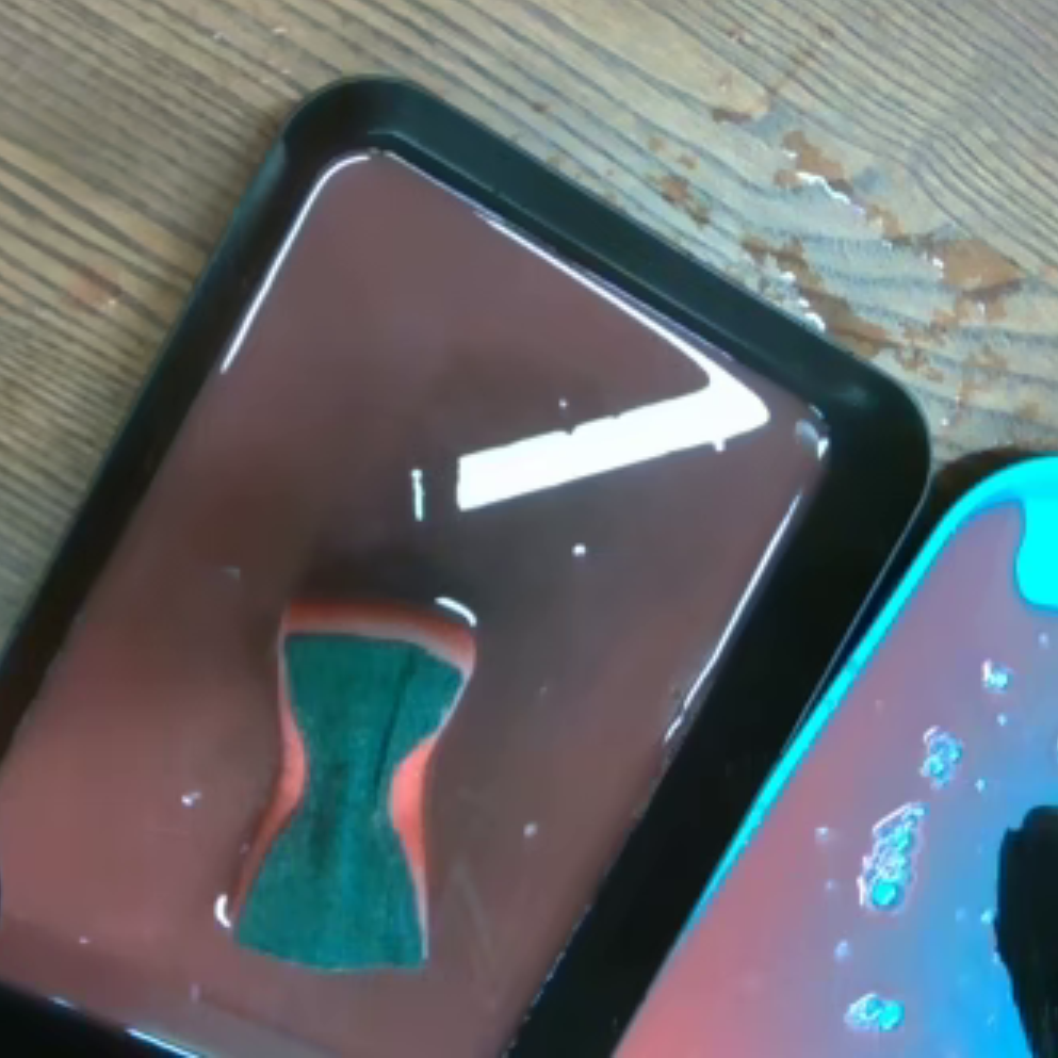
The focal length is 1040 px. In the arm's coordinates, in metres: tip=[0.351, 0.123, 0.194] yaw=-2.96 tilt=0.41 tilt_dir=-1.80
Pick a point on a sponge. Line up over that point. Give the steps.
Sponge: pixel (378, 656)
Going straight down, the gripper lands at: (376, 545)
Error right in the image ≈ -0.001 m
Error up in the image ≈ -0.024 m
Image right, in the arm's axes = (cos(yaw), sin(yaw)) = (cos(-2.96), sin(-2.96)) = (-0.984, -0.181)
Image up, in the arm's axes = (-sin(yaw), cos(yaw)) = (0.181, -0.984)
Move = error right · image right + error up · image up = -0.001 · (-0.984, -0.181) + (-0.024) · (0.181, -0.984) = (-0.003, 0.024) m
New position = tip + move = (0.351, 0.123) + (-0.003, 0.024) = (0.348, 0.147) m
Length of the move = √((-0.003)² + 0.024²) = 0.024 m
Lined up to begin with (within 0.02 m)? 0.024 ≥ 0.02, so no
